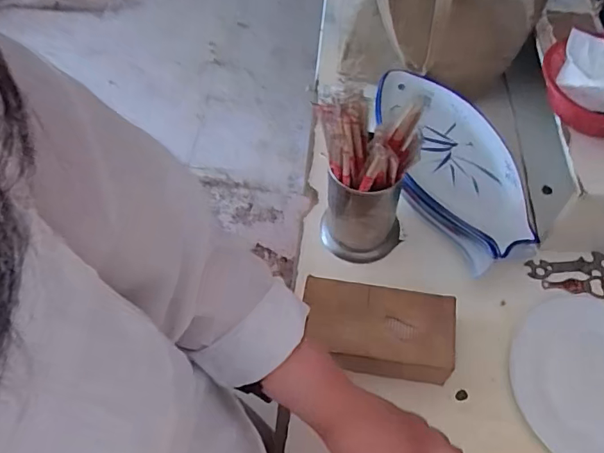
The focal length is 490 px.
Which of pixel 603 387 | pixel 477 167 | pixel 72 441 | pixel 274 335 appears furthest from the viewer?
pixel 477 167

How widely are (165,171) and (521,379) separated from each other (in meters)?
0.535

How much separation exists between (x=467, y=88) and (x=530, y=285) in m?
0.399

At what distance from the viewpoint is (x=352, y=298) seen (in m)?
0.624

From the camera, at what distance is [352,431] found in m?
0.460

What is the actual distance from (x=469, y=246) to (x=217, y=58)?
72.53 inches

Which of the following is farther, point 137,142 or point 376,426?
point 376,426

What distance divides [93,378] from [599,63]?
0.659 m

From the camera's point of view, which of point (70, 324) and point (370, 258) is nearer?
point (70, 324)

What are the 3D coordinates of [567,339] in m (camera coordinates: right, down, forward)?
(0.366, 0.156, 0.635)

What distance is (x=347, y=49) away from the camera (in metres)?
0.846

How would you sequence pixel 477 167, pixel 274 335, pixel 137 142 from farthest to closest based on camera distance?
pixel 477 167 > pixel 274 335 > pixel 137 142

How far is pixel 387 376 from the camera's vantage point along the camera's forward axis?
0.617 meters

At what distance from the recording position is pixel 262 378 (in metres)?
0.446

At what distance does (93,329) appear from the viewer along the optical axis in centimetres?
22.3

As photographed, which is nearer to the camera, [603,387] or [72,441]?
[72,441]

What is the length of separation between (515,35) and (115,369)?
0.766 meters

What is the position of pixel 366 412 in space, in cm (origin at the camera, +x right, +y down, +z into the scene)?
(6.4, 18.2, 47.3)

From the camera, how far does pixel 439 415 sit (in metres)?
0.602

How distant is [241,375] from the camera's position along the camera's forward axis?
44.2 centimetres

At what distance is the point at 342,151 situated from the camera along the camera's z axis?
52.3 centimetres

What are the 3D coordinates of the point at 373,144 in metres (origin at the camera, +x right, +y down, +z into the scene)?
(0.077, -0.087, 0.507)

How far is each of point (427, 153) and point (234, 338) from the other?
1.461 ft
